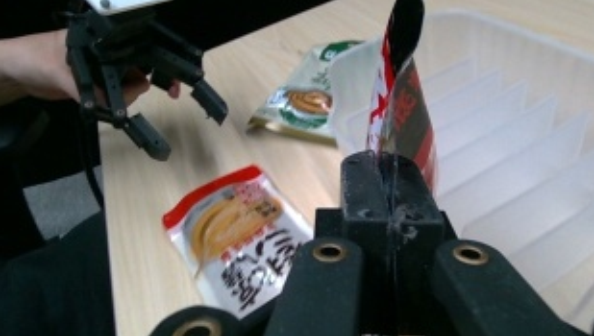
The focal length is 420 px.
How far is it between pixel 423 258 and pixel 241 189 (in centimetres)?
28.7

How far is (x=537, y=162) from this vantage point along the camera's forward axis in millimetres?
281

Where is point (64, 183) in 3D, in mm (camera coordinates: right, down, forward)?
(-799, 52, 1517)

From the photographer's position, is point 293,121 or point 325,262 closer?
point 325,262

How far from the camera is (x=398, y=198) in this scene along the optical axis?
8.4 centimetres

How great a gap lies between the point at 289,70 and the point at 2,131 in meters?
0.300

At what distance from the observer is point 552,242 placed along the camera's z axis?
208 millimetres

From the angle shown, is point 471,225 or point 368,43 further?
point 368,43

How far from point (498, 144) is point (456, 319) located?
24.4 cm

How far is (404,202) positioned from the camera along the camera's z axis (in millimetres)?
82

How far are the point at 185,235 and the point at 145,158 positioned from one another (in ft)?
0.484

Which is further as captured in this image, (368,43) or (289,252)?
(368,43)

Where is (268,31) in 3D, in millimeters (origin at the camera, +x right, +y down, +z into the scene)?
(-41, -201, 614)

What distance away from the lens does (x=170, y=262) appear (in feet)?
1.107

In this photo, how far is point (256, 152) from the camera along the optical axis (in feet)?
1.347

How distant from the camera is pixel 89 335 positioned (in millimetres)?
360

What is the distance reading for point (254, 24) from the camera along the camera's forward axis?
40.48 inches

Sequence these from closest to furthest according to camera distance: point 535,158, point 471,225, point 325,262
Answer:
point 325,262 < point 471,225 < point 535,158

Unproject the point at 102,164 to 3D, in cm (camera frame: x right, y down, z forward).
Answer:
(-20.5, -0.5, 46.2)

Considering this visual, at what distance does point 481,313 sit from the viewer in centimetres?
5.4

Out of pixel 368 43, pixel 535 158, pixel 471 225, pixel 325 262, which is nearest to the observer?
pixel 325 262

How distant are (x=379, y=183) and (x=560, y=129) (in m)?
0.232

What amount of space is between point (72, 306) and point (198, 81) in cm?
22.3
